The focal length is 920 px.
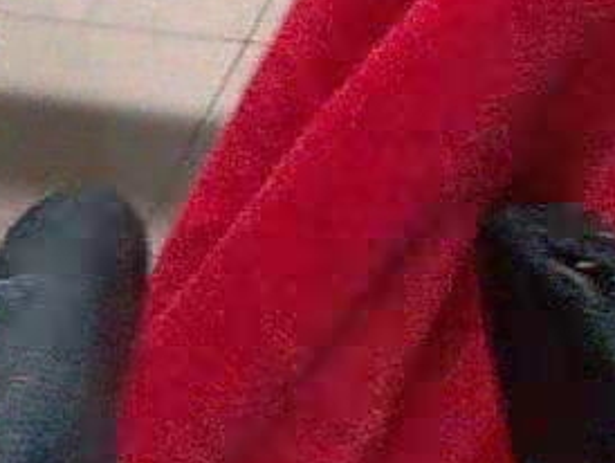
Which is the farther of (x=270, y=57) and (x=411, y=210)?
(x=270, y=57)

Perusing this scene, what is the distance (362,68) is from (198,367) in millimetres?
35

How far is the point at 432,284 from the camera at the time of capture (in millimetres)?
96

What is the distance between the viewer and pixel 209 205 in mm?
114

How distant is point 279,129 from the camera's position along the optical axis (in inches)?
4.22

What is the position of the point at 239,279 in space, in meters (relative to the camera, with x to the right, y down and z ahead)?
(-0.007, 0.005, 0.093)

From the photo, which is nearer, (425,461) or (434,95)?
(434,95)

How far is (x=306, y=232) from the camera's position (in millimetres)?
91

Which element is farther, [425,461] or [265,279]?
[425,461]

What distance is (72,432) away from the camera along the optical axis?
6.2 centimetres

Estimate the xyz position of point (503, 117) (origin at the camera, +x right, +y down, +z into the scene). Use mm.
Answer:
(19, -11, 89)

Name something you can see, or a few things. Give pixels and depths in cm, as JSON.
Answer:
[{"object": "red T-shirt", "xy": [472, 120], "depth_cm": 8.8}]

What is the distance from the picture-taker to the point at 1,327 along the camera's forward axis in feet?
0.22

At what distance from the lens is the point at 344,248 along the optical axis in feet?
0.30

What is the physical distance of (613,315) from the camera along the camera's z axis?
73 millimetres

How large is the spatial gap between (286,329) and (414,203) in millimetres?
18

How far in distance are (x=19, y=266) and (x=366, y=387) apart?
0.132 ft

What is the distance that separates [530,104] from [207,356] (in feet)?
0.13
